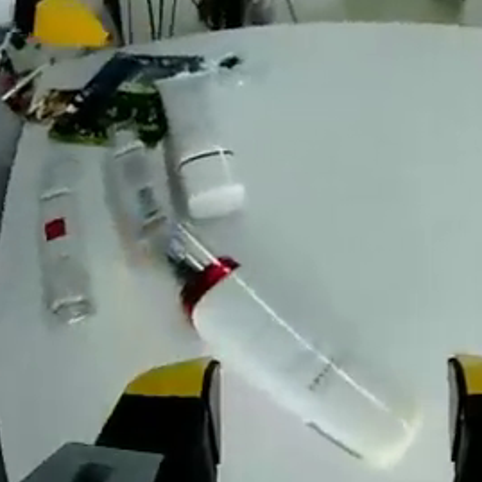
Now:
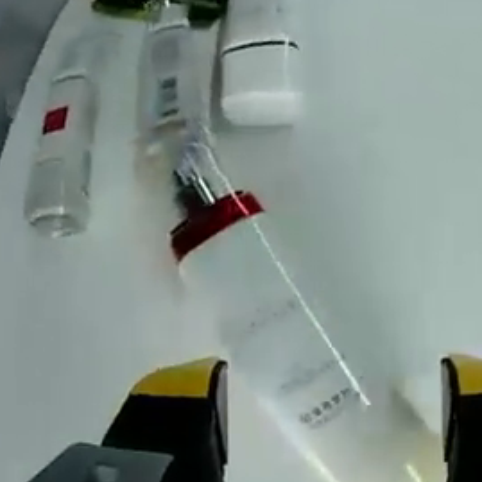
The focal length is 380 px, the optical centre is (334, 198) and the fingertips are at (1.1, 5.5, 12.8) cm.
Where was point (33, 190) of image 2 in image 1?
[47, 286]
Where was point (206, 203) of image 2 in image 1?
[197, 271]
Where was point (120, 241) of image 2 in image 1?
[133, 314]
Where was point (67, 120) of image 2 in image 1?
[66, 228]
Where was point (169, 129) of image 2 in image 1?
[153, 226]
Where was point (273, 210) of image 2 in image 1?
[247, 265]
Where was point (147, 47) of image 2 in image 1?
[115, 166]
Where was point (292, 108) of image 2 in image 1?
[239, 198]
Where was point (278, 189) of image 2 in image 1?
[245, 256]
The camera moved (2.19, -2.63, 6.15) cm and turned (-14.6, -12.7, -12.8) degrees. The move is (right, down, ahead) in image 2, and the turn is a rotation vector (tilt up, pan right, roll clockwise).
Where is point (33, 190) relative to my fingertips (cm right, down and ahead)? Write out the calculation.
Match in image 1: (47, 286)
Lens distortion: large, but it mostly cancels out here
Without the rotation = (47, 286) rotated by (14.6, 12.7, 12.8) degrees = (162, 135)
Parallax in x = 162 - 33 = 129 px
Pixels from centre = 162 - 334 = -172 px
Depth = (focal length · move right - pixels from centre · move ahead) / parallax = (380 · 2.19 - (-172) · 6.15) / 129 = (832.2 - (-1057.8)) / 129 = 1890 / 129 = 14.7 cm
Right of the camera ≈ -15.3 cm
Down from the camera ≈ -0.4 cm
Offset = (right, down, depth) - fingertips = (-15.3, -0.4, 14.7) - (1.1, 5.5, 12.8) = (-16.4, -5.9, 1.9) cm
Would closing now pinch that exact spot? no
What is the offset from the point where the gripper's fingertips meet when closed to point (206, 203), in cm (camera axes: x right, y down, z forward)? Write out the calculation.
Match in image 1: (197, 271)
Lens distortion: small
Without the rotation = (197, 271) rotated by (14.6, 12.7, 12.8) degrees = (286, 151)
Parallax in x = 286 - 206 = 80 px
Pixels from centre = 286 - 334 = -48 px
Depth = (focal length · move right - pixels from centre · move ahead) / parallax = (380 · 2.19 - (-48) · 6.15) / 80 = (832.2 - (-295.2)) / 80 = 1127.4 / 80 = 14.1 cm
Right of the camera ≈ -4.9 cm
Down from the camera ≈ 0.2 cm
Offset = (right, down, depth) - fingertips = (-4.9, 0.2, 14.1) - (1.1, 5.5, 12.8) = (-6.0, -5.3, 1.3) cm
Would closing now pinch that exact spot? no
